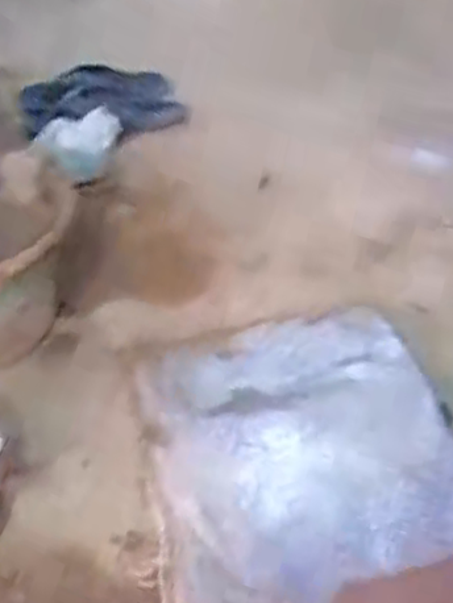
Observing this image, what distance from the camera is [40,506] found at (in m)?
0.794

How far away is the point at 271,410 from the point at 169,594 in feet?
0.706

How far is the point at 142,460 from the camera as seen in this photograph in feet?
2.655

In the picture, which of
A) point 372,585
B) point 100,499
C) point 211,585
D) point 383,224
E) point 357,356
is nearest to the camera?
point 372,585

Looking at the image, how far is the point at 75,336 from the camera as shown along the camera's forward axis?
3.198ft

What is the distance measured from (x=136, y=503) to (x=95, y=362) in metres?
0.231

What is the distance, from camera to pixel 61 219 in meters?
1.014

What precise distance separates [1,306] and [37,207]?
0.167 metres

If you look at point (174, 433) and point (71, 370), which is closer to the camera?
point (174, 433)

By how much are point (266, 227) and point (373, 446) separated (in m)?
0.563

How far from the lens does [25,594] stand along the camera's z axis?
2.360 ft

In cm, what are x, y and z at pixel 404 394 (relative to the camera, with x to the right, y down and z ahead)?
(18.3, 9.6, 86.2)

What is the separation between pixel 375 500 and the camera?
0.769 meters

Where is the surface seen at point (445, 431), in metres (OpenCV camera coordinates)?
(0.218, 0.129, 0.831)

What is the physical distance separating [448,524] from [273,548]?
0.158 metres

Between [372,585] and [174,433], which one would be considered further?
[174,433]

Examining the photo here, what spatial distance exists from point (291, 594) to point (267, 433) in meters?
0.171

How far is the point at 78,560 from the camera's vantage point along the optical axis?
746 mm

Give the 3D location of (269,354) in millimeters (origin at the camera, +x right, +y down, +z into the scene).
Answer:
(47, 58, 915)

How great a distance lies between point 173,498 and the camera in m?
0.774

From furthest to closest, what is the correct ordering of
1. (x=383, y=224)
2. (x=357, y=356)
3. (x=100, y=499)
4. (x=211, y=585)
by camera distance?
(x=383, y=224), (x=357, y=356), (x=100, y=499), (x=211, y=585)

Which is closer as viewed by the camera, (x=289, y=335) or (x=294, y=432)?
(x=294, y=432)

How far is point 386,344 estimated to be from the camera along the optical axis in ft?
2.971
